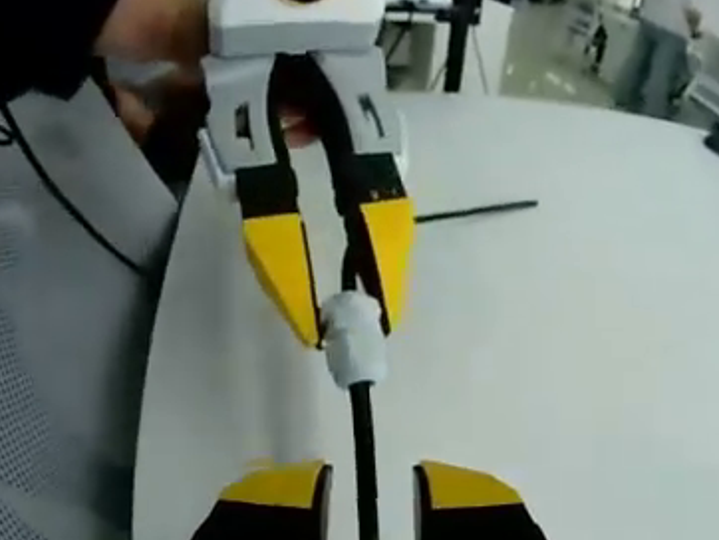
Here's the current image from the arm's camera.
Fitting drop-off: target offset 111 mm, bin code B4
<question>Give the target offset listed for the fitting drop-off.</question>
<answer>111 mm</answer>
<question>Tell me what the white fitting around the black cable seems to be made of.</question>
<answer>It seems to be made of plastic.</answer>
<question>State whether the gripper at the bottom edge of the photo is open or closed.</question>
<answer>The gripper at the bottom edge is open.</answer>
<question>Looking at this photo, what's the depth of the gland at <350, 330>? Use mm. A rough figure will do. Reply in plain English.</question>
<answer>The camera is separated from the gland at <350, 330> by 137 millimetres.</answer>
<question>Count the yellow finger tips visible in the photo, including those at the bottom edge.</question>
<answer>There are four yellow finger tips.</answer>
